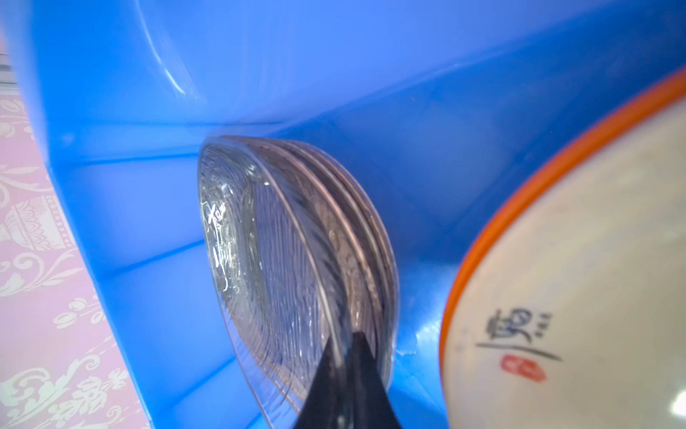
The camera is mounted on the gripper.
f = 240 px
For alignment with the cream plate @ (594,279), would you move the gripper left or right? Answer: Right for the cream plate @ (594,279).
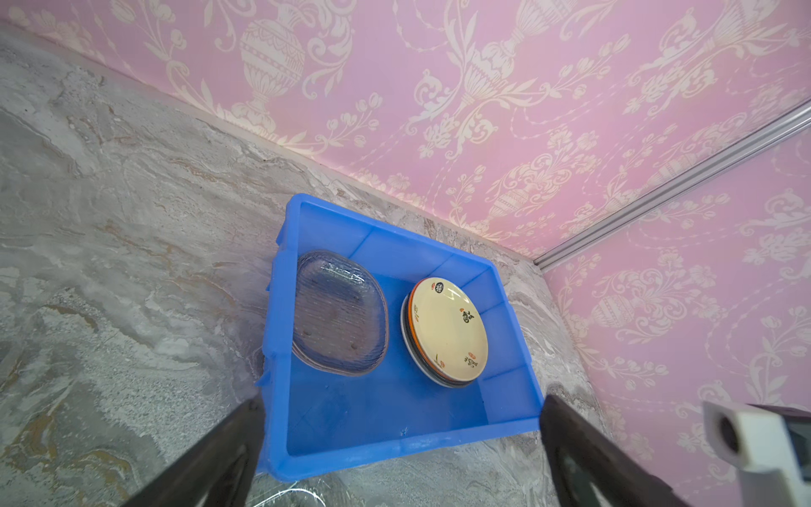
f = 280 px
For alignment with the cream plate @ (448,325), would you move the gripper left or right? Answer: Right for the cream plate @ (448,325).
